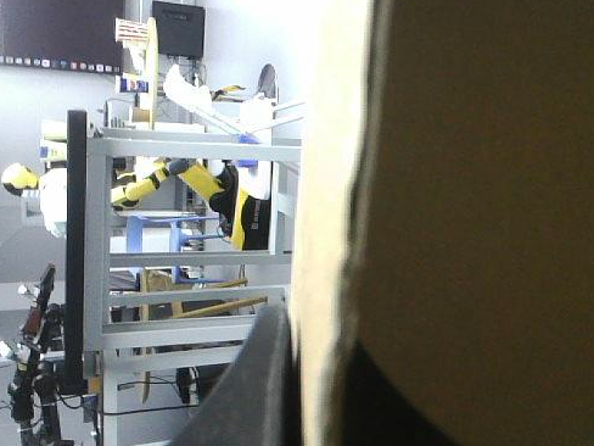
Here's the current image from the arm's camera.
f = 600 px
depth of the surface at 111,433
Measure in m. 1.92 m
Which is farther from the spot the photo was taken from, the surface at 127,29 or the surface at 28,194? the surface at 127,29
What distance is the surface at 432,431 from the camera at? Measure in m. 0.07 m
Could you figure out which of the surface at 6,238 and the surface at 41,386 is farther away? the surface at 6,238
